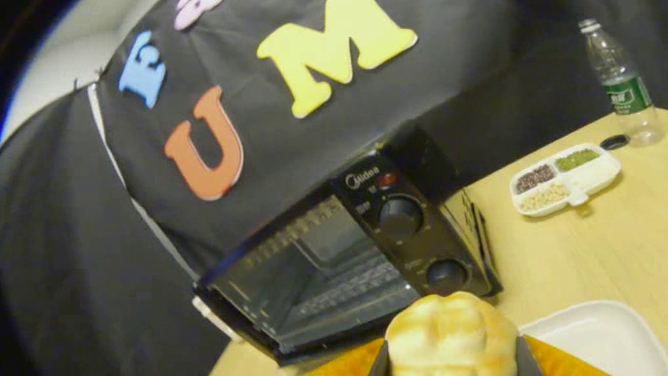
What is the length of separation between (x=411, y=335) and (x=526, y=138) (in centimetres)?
62.7

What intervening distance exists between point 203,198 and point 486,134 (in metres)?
0.844

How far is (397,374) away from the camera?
0.348 ft

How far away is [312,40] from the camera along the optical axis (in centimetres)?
70.1

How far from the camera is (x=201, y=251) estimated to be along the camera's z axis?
1014mm

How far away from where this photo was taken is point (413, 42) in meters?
0.607

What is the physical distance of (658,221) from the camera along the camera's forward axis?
0.171 metres

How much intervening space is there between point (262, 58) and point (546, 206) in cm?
78.4

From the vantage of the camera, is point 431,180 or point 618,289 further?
point 431,180

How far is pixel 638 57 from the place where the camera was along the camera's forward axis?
1.256 ft

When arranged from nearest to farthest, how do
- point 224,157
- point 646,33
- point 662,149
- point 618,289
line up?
point 618,289
point 662,149
point 646,33
point 224,157

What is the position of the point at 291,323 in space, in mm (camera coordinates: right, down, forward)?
(-76, 212, 406)

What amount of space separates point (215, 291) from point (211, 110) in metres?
0.652

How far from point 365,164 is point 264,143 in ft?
2.054

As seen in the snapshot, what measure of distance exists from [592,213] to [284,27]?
829 mm

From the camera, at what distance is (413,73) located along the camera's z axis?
0.626m

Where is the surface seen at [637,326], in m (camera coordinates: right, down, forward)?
(0.199, 0.108, 0.111)

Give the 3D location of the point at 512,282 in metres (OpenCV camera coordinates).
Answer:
(0.183, 0.114, 0.270)

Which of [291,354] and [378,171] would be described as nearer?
[378,171]

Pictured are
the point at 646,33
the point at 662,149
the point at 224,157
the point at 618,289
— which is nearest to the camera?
the point at 618,289

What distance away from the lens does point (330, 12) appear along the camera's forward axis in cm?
66.4

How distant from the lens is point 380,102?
0.671 metres

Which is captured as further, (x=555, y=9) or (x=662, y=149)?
(x=555, y=9)
